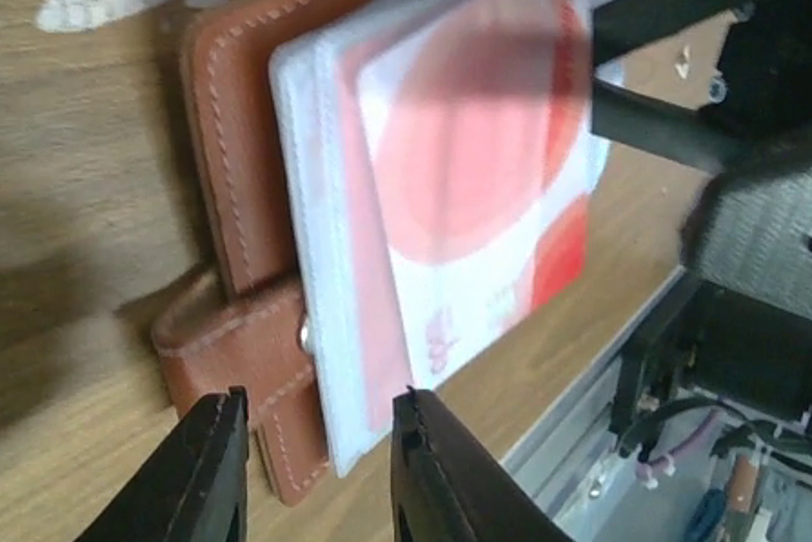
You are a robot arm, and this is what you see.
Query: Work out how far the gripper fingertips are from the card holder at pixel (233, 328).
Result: 0.9 inches
